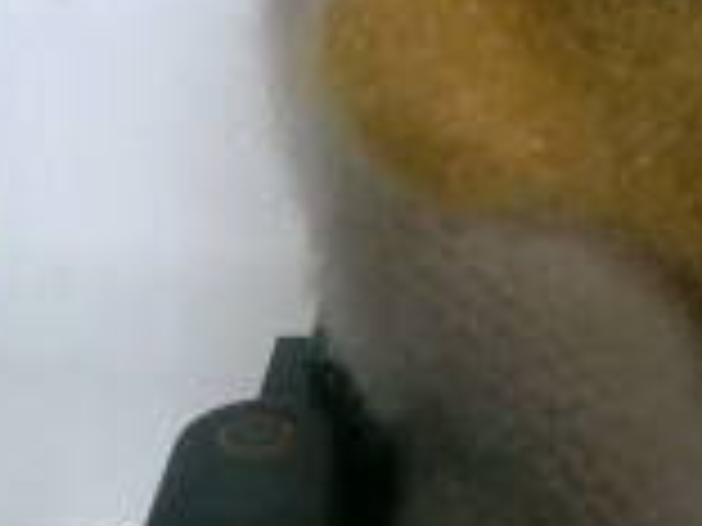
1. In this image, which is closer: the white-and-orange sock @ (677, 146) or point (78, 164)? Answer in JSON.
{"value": "white-and-orange sock @ (677, 146)"}
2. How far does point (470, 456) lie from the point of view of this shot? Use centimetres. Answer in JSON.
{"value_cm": 6.8}
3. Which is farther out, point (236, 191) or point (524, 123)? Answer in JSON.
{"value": "point (236, 191)"}
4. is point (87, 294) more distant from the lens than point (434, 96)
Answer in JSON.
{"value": true}
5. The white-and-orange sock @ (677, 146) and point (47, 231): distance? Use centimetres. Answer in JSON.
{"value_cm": 12.9}
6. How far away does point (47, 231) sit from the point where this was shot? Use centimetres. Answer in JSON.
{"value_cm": 16.9}
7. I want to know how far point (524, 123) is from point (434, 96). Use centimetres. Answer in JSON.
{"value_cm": 0.6}
